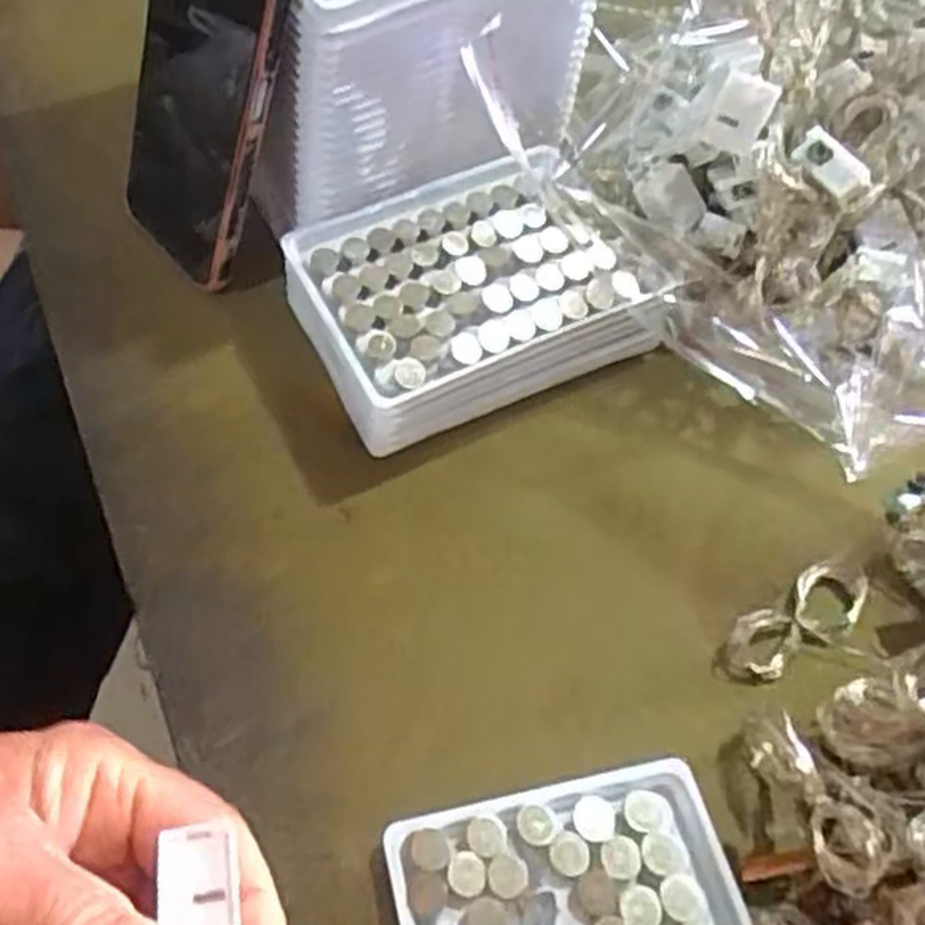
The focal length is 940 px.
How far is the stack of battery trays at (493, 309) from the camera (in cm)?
38.2
